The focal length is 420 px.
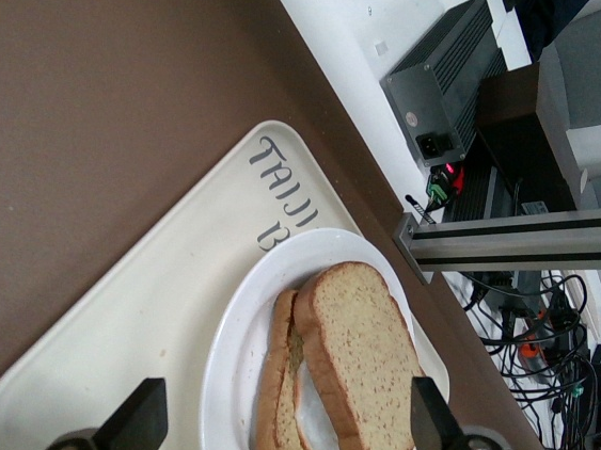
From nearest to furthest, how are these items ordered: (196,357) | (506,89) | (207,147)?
(196,357) → (207,147) → (506,89)

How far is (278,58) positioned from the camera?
342 mm

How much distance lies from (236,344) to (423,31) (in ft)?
1.56

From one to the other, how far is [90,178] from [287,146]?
0.499 feet

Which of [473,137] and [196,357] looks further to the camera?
[473,137]

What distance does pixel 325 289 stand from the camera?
0.28m

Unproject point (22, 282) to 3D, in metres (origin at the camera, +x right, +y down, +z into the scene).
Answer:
(-0.134, 0.028, 0.203)

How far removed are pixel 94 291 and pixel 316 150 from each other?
21.3cm

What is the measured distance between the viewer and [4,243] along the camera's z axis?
7.84 inches

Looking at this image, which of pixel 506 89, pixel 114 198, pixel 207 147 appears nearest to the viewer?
pixel 114 198

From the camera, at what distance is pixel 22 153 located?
0.683 ft

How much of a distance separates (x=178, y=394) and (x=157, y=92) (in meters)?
0.19

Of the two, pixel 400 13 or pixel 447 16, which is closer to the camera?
pixel 400 13

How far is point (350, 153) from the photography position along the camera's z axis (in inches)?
15.63

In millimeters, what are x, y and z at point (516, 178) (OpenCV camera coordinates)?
(283, -61, 530)

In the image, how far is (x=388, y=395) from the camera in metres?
0.28

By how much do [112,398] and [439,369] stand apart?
354 millimetres

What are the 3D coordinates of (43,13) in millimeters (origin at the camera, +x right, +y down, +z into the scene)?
(-134, -111, 221)

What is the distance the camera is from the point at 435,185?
506 mm

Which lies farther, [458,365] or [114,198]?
[458,365]

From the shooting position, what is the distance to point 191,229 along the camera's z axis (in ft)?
0.88

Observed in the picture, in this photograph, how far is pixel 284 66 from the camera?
0.35 meters
